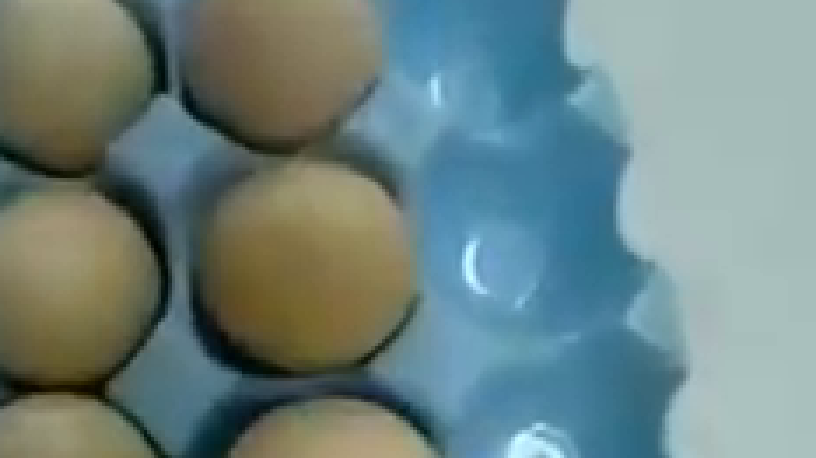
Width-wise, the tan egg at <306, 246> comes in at 3.7 centimeters.
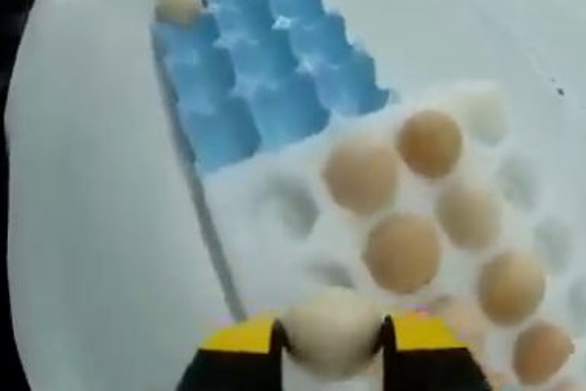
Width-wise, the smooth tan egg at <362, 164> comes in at 4.4 centimeters.
